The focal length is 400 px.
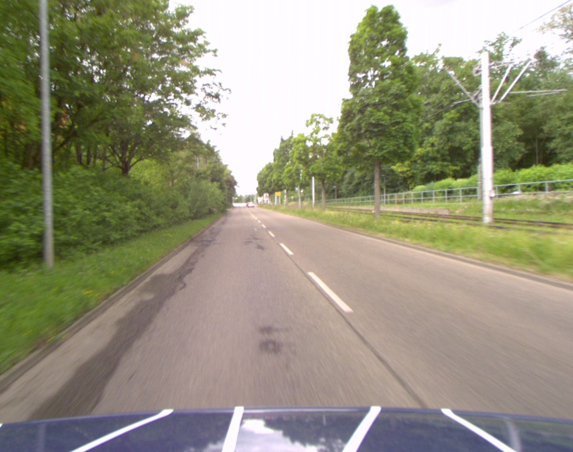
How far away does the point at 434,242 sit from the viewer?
1242 centimetres

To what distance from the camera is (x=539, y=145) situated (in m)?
58.8

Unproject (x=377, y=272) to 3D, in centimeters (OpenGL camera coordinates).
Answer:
(193, -102, -931)

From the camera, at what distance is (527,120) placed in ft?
196

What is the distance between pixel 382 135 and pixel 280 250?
7.30 m

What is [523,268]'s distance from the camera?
8463 mm

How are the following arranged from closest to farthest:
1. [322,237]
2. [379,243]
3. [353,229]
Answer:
[379,243], [322,237], [353,229]

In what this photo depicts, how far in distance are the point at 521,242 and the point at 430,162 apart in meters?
40.2

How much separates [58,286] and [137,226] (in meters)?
7.83

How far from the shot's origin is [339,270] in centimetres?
976

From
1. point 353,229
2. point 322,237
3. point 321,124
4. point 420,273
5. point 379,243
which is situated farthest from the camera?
point 321,124

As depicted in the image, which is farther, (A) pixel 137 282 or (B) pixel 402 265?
(B) pixel 402 265

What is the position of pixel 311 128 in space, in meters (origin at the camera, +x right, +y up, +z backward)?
(1.74, 7.75, -31.99)

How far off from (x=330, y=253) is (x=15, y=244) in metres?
8.59

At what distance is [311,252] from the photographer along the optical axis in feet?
42.7

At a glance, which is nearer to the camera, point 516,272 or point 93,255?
point 516,272

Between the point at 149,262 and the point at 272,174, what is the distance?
198ft

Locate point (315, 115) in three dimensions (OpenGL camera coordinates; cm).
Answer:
(205, 848, -3096)

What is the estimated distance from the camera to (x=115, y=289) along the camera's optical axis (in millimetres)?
6810

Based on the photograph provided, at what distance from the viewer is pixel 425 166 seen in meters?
47.2

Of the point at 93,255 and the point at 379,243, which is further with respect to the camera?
the point at 379,243

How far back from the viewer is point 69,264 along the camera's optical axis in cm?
763

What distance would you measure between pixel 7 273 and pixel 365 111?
48.3ft
